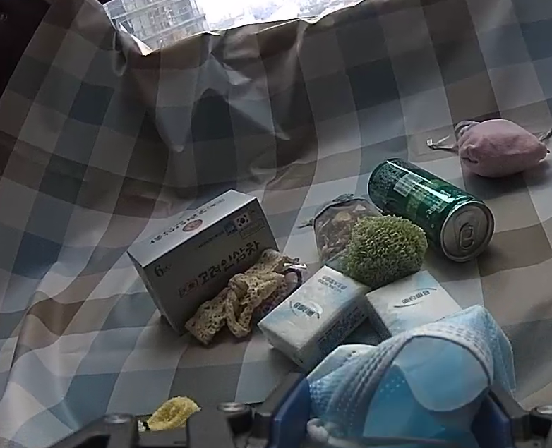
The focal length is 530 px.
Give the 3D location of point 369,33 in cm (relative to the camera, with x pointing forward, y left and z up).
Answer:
(71.4, -12.4, 27.4)

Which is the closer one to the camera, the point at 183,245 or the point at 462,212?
the point at 462,212

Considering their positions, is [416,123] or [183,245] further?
[416,123]

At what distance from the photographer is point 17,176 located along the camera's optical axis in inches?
29.09

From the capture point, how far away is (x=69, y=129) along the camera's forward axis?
787 mm

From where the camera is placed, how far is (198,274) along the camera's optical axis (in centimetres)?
46.8

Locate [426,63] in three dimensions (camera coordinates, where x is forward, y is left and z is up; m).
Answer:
(0.690, -0.200, 0.226)

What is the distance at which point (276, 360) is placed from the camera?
1.314 feet

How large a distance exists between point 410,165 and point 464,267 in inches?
4.99

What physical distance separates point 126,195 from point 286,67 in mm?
307

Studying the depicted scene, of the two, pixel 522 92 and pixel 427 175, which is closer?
pixel 427 175

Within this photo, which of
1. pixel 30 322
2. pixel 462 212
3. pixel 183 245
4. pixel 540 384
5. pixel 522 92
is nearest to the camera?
pixel 540 384

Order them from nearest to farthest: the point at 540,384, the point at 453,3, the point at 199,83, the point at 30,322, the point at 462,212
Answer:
the point at 540,384, the point at 462,212, the point at 30,322, the point at 453,3, the point at 199,83

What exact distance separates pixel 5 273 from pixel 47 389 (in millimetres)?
312

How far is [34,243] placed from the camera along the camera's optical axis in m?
0.732

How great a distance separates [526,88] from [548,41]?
84 mm

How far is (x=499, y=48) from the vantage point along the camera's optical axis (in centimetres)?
64.3

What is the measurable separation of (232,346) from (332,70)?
1.494ft

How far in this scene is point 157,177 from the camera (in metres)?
0.806

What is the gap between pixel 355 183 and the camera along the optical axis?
2.097 feet

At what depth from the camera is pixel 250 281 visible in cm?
44.4

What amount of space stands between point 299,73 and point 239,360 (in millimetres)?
472

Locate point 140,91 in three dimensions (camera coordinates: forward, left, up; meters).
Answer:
(0.801, 0.221, 0.207)
